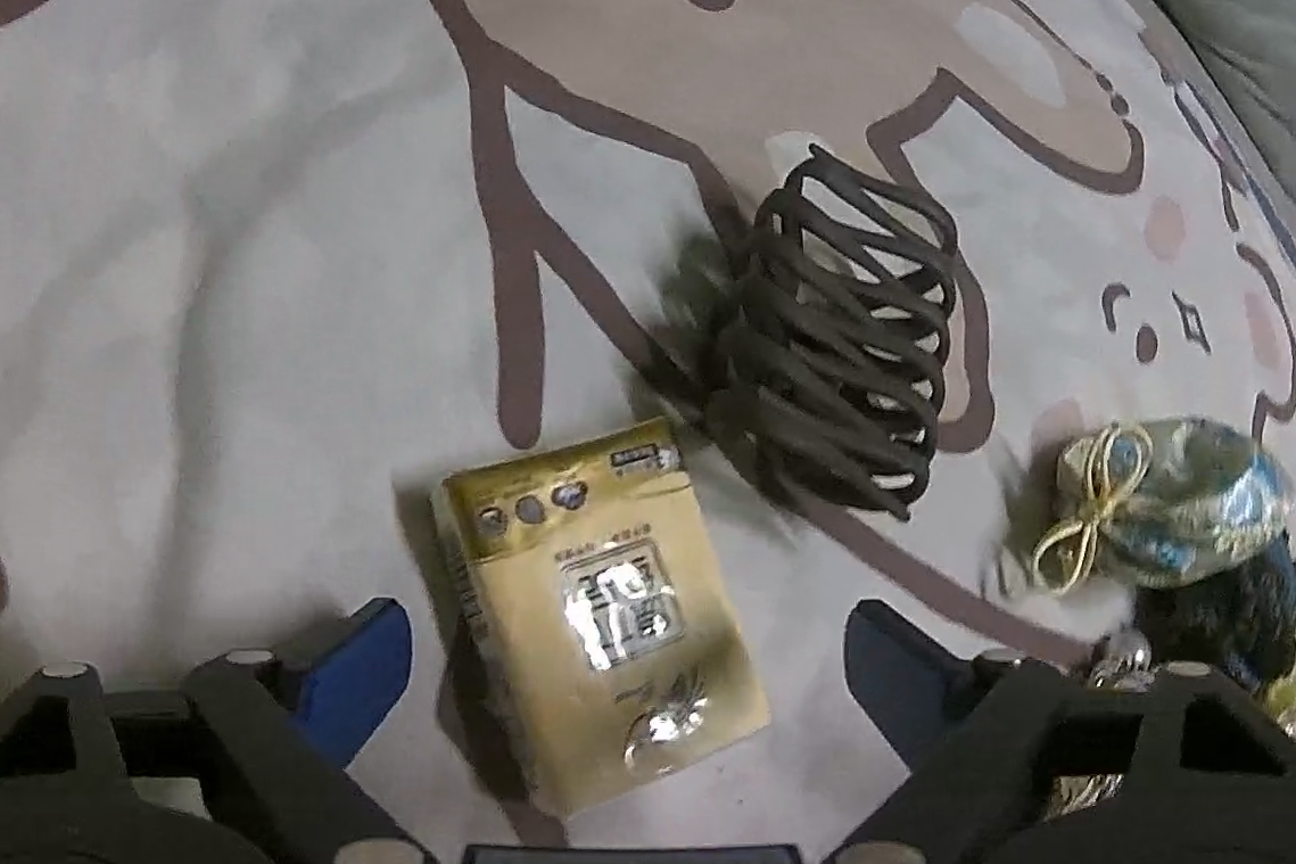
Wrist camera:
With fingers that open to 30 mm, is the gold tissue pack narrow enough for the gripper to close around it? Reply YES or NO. NO
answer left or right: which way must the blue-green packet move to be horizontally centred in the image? left
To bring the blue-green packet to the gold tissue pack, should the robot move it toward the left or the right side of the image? left
